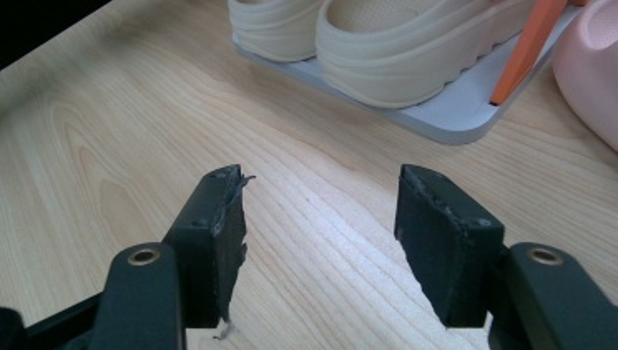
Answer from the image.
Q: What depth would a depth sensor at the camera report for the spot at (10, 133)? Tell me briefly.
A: 13.8in.
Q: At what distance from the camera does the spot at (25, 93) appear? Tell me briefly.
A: 15.4in, roughly.
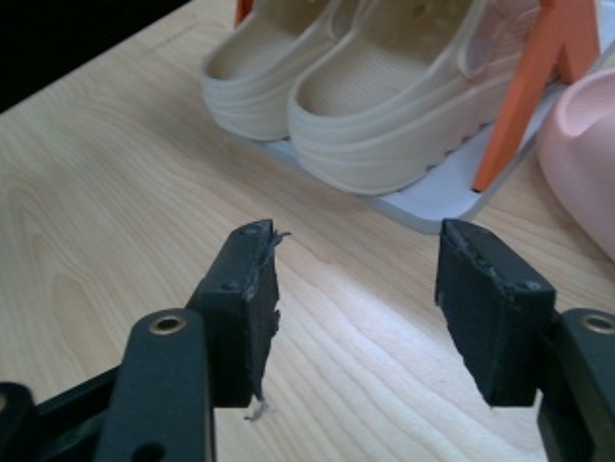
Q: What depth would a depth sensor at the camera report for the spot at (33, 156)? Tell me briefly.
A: 16.3in.
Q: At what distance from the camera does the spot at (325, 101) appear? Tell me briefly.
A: 10.1in, roughly.
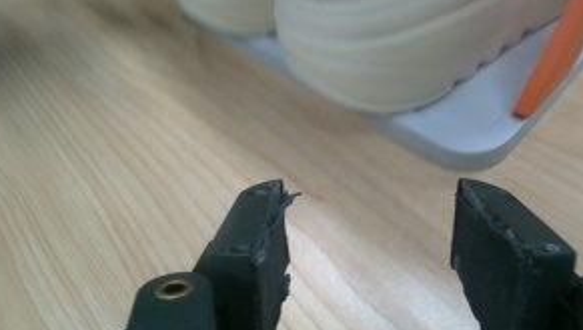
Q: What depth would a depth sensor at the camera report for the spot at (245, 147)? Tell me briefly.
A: 8.6in.
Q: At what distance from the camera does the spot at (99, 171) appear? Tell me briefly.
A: 9.2in, roughly.
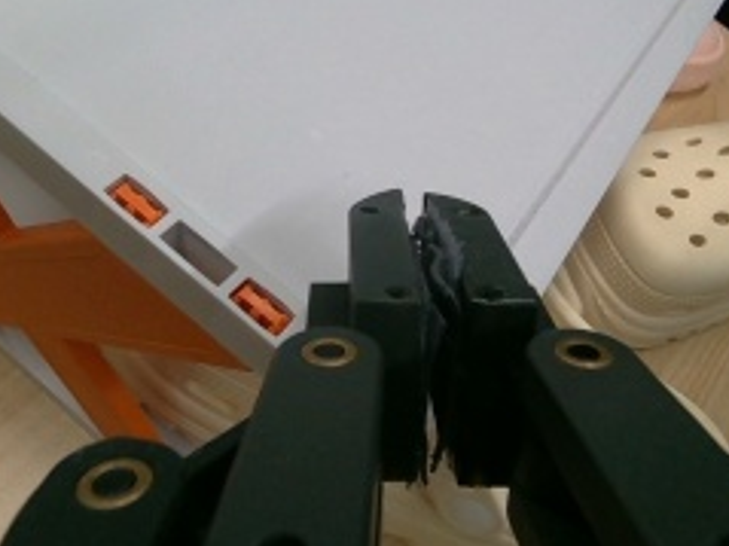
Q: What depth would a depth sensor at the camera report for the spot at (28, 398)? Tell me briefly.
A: 9.7in.
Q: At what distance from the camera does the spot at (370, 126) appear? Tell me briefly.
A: 5.1in, roughly.
